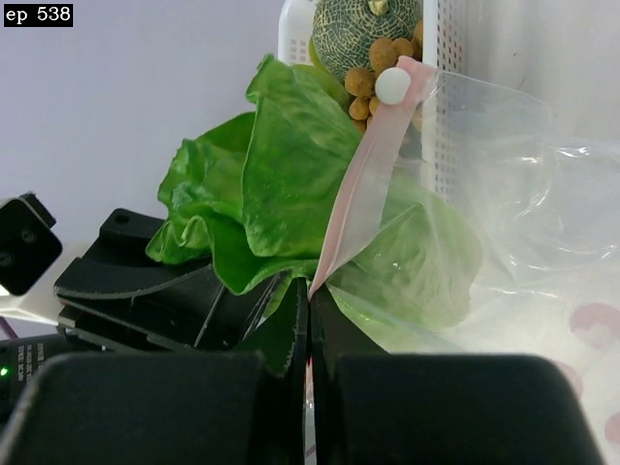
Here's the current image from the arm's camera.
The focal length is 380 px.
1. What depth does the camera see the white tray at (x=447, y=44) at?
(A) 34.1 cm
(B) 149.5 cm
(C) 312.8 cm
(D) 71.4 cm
A
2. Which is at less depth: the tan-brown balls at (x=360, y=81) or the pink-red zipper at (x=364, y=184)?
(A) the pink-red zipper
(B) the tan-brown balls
A
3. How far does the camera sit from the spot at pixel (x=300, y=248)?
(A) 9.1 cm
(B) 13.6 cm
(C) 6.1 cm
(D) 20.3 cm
B
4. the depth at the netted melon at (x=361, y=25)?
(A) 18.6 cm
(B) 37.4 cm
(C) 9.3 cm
B
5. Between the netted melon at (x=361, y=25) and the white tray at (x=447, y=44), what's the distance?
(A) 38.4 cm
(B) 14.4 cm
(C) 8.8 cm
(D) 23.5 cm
C
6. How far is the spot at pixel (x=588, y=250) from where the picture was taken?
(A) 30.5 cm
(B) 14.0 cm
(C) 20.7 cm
A
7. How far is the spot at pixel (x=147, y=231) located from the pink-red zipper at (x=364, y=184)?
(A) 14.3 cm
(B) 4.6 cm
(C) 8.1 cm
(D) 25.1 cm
A
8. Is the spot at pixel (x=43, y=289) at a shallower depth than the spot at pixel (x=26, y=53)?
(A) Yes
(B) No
A
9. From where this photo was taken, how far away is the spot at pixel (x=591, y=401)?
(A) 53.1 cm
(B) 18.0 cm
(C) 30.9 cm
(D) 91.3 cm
C
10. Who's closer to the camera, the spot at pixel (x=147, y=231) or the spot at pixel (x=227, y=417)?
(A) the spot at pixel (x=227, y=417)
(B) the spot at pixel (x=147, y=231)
A
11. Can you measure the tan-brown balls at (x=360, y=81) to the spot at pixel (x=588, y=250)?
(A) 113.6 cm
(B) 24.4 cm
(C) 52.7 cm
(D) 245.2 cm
B
